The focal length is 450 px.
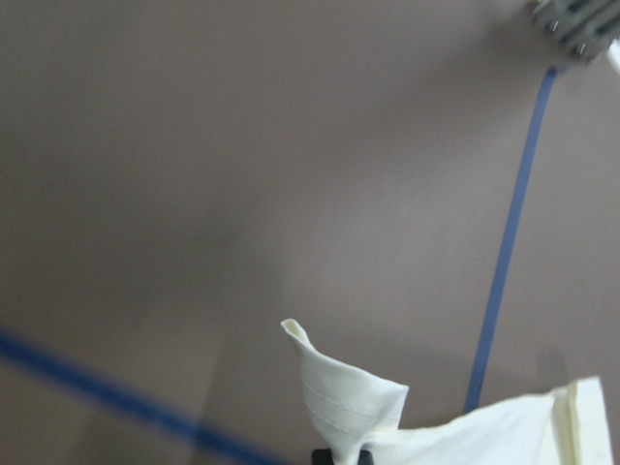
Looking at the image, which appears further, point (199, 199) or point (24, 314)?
point (199, 199)

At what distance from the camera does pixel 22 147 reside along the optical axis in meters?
0.218

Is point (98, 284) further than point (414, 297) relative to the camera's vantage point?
No

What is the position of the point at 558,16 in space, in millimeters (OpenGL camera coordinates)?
(202, 178, -365)

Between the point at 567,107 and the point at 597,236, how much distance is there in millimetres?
112

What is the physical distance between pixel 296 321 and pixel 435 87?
200 millimetres

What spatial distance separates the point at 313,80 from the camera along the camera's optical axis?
29.0cm

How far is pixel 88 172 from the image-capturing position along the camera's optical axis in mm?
226

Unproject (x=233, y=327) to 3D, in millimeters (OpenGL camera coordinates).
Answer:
(-40, -48, -233)

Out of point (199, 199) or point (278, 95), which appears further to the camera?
point (278, 95)

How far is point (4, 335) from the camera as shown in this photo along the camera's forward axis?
196mm

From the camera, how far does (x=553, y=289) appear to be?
0.321 metres

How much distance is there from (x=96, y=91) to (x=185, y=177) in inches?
2.52

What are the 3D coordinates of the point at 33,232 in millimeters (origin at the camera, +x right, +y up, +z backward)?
(-129, 1, -210)

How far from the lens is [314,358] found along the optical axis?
158 mm

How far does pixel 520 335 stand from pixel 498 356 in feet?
0.080

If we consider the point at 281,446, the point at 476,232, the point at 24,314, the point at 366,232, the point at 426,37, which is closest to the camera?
the point at 24,314

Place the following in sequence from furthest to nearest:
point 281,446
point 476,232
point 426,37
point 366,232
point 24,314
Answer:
point 426,37
point 476,232
point 366,232
point 281,446
point 24,314

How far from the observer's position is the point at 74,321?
20.7cm

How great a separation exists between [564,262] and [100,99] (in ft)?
1.067

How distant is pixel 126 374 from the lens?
210 mm

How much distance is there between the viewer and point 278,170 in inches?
10.43

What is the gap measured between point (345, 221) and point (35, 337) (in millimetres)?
170
